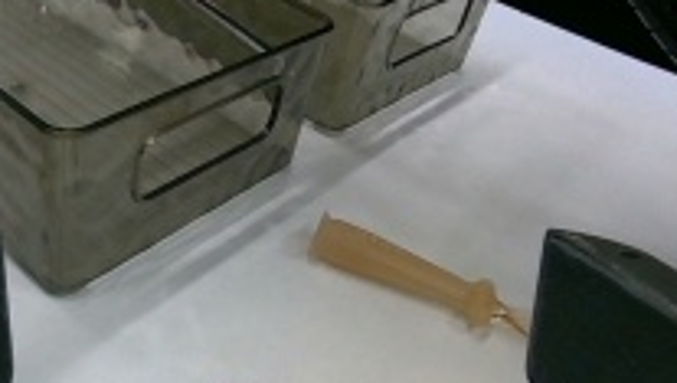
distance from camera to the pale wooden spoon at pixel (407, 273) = 30.2 centimetres
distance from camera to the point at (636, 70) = 56.1 centimetres
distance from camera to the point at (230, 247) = 30.2 centimetres
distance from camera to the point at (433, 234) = 34.5 centimetres
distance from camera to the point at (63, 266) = 24.5 centimetres
